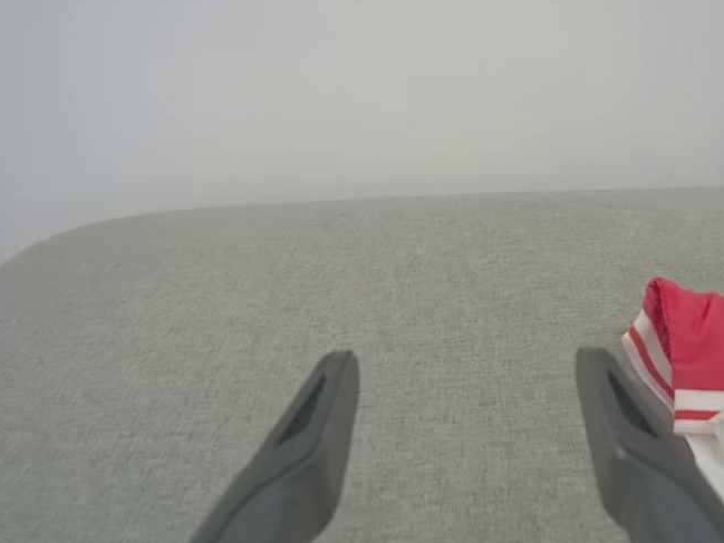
[INFO] 3D distance between the point at [300, 486] and the point at [401, 354] (centimetres): 19.3
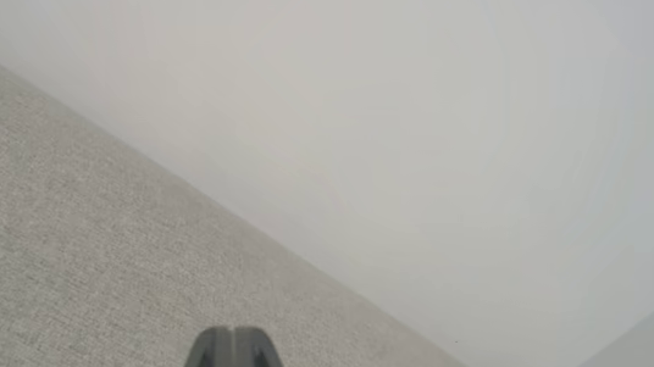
[INFO] 3D distance between the point at [51, 82] and the point at [339, 151] (centimetres): 29.4
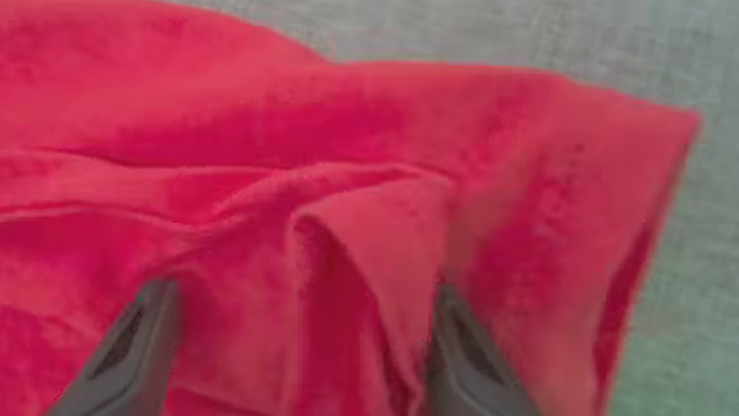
[INFO] 3D distance between the point at [405, 129] and the point at [145, 351] (centimetres): 5.6
